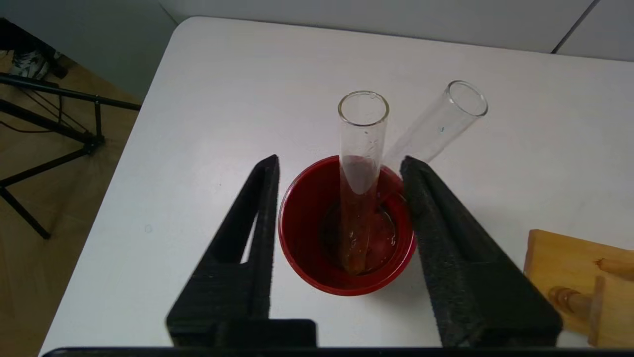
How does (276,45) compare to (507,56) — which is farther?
(276,45)

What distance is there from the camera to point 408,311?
0.251 m

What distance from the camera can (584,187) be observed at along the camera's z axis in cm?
24.8

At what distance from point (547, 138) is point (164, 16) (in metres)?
0.437

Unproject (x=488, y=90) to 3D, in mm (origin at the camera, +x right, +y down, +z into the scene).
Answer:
(155, -76, 282)

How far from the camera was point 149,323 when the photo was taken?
291mm

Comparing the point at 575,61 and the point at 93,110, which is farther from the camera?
the point at 93,110

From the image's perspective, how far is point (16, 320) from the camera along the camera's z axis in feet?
3.894

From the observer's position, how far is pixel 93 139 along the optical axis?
4.201 ft

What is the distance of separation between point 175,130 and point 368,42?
220mm

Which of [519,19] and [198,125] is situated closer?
[519,19]

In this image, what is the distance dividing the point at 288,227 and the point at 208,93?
21.2 centimetres

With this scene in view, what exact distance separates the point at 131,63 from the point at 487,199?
2.112 ft

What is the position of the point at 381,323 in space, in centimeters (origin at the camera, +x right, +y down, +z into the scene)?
(5.4, 11.7, 25.2)

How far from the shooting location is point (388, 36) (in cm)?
31.7

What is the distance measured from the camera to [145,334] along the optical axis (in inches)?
11.38

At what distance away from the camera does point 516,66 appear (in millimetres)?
283
